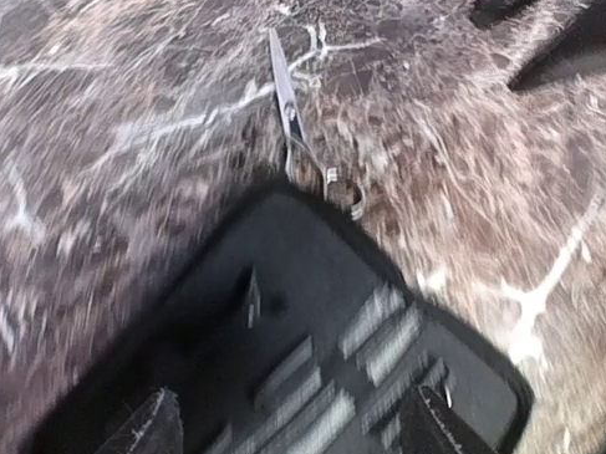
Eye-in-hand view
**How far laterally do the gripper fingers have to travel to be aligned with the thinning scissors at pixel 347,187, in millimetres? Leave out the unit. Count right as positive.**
+35

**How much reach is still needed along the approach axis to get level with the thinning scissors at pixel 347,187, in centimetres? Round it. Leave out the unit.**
17

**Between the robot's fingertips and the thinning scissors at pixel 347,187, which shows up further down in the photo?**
the robot's fingertips

